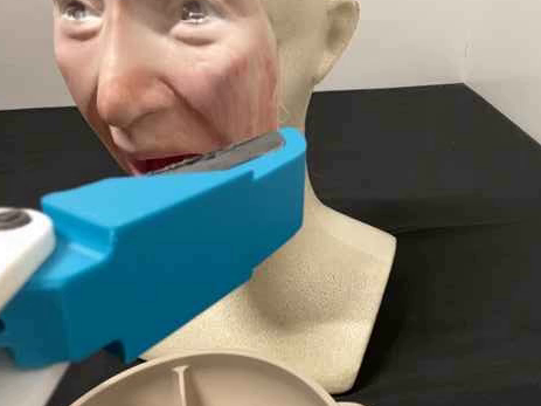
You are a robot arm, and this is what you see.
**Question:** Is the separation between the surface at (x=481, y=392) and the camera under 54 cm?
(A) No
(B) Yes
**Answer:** (B) Yes

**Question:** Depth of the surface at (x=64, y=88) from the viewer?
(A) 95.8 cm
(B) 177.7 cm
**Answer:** (A) 95.8 cm

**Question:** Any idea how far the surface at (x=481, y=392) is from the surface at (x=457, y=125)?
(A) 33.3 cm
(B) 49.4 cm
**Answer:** (B) 49.4 cm

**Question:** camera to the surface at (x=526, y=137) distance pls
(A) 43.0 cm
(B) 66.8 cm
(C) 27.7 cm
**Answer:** (B) 66.8 cm

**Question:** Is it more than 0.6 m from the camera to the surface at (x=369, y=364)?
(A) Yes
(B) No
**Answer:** (B) No

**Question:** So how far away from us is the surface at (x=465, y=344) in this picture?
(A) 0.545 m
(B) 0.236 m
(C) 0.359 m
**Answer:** (C) 0.359 m

